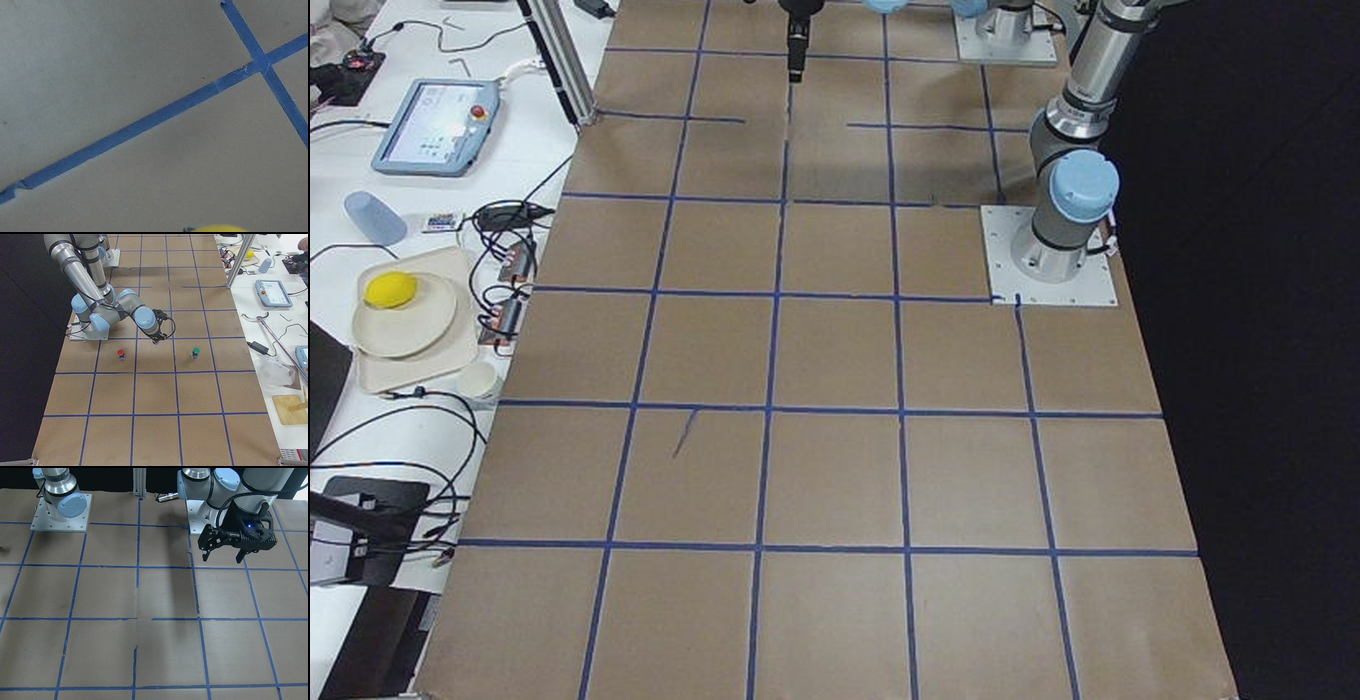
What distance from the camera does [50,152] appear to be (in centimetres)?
32.0

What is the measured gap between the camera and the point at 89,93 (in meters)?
0.328

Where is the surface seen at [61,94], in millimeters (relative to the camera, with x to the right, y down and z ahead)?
(-70, -16, 329)

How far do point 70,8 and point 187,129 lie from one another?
5.28 inches

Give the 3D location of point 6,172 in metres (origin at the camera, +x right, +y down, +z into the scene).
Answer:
(-0.106, 0.041, 0.319)

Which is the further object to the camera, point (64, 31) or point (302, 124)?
point (64, 31)

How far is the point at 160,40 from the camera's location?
0.333 m

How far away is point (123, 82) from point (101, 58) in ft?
0.084

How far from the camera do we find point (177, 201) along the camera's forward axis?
30.5 centimetres

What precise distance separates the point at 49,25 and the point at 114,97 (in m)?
0.079

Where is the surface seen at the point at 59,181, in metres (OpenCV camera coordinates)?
(-0.068, 0.047, 0.315)

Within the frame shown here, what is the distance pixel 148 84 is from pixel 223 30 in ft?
0.238

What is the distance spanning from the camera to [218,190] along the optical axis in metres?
0.305

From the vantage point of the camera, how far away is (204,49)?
0.329 metres

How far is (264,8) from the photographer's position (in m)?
0.333

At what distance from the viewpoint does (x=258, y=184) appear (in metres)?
0.303

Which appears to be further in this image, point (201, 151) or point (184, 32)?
point (184, 32)

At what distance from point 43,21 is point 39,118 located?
3.07 inches

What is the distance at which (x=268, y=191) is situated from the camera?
0.989 feet

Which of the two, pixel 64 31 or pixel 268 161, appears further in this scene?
pixel 64 31
